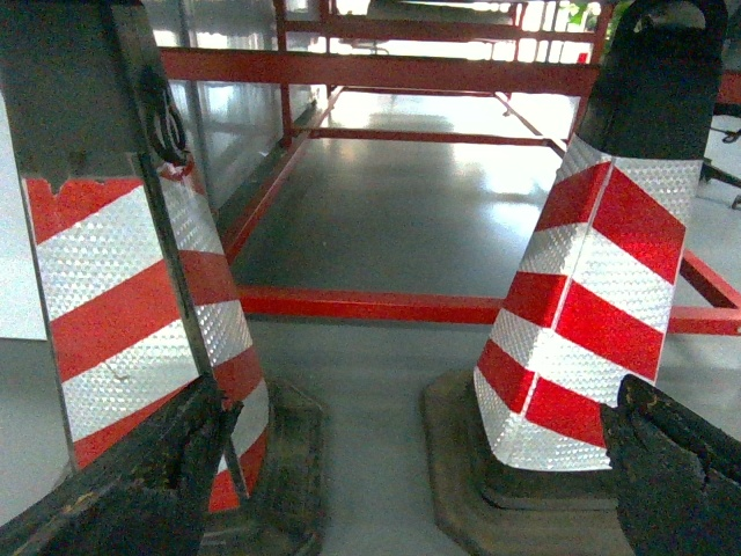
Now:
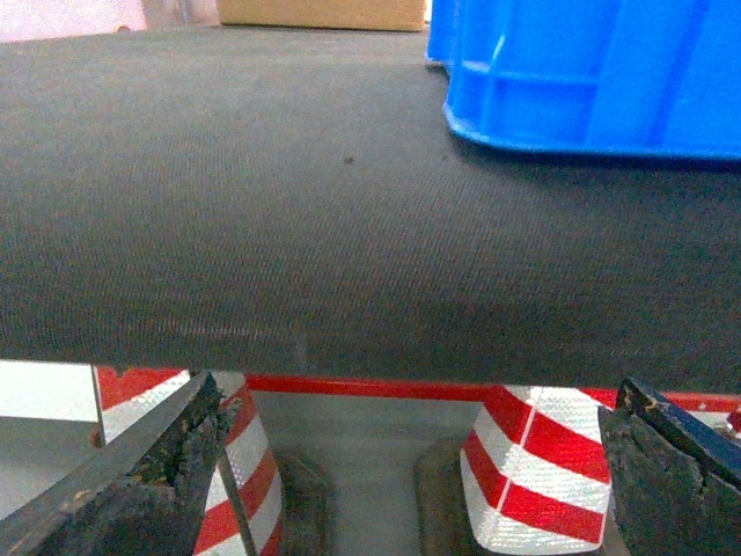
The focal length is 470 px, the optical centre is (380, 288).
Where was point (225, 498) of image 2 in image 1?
[195, 374]
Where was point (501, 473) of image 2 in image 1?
[527, 368]
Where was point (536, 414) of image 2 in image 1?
[572, 284]
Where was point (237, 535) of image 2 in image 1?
hidden
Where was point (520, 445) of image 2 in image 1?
[551, 328]
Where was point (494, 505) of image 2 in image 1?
[518, 410]
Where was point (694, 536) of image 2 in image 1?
on the gripper
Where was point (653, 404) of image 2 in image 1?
on the gripper
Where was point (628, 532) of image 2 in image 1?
on the gripper
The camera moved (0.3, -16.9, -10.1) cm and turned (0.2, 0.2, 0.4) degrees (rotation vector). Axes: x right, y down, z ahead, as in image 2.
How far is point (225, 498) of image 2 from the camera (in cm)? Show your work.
Same point in image 1: (195, 374)
Lens distortion: small
With the camera's turn undone = (195, 374) rotated by (-0.2, -0.2, -0.4) degrees = (194, 377)
Disparity in y = 377 − 498 = -121 px
Pixels from centre = 377 − 288 = 89 px
Depth = (focal length × move down − pixels from centre × move ahead) / disparity = (470 × (-16.9) − 89 × (-10.1)) / (-121) = (-7943 − (-898.9)) / (-121) = -7044.1 / (-121) = 58.2 cm
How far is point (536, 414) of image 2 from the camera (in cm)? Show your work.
Same point in image 1: (572, 284)
Lens distortion: small
With the camera's turn undone = (572, 284) rotated by (-0.2, -0.2, -0.4) degrees = (570, 284)
Disparity in y = 284 − 414 = -130 px
Pixels from centre = 284 − 288 = -4 px
Depth = (focal length × move down − pixels from centre × move ahead) / disparity = (470 × (-16.9) − (-4) × (-10.1)) / (-130) = (-7943 − 40.4) / (-130) = -7983.4 / (-130) = 61.4 cm
